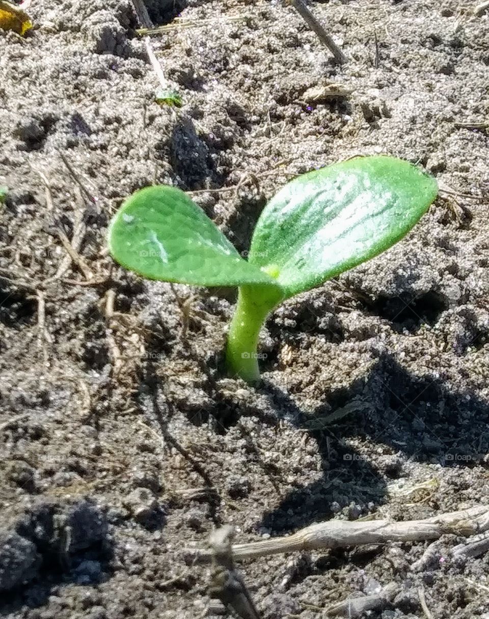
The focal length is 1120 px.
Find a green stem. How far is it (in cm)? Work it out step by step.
Pixel: (249, 329)
Edge pixels: (238, 375), (260, 286)
Size in pixels = sqrt((260 - 238)^2 + (375 - 286)^2) = 92 px
Actual size ≈ 1.9 cm
Distance from the camera = focal length * actual size / size in pixels = 1120 * 1.9 / 92 = 23.1 cm
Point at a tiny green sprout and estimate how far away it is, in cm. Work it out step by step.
Pixel: (279, 240)
Edge pixels: (126, 267), (435, 195)
Size in pixels = sqrt((435 - 126)^2 + (267 - 195)^2) = 317 px
Actual size ≈ 6.4 cm
Distance from the camera = focal length * actual size / size in pixels = 1120 * 6.4 / 317 = 22.6 cm
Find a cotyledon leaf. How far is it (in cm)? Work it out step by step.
Pixel: (337, 219)
Edge pixels: (250, 261), (427, 174)
Size in pixels = sqrt((427 - 250)^2 + (261 - 174)^2) = 197 px
Actual size ≈ 4.1 cm
Distance from the camera = focal length * actual size / size in pixels = 1120 * 4.1 / 197 = 23.3 cm
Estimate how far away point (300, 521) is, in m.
0.221
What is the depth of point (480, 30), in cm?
33.6
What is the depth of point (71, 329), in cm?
23.4
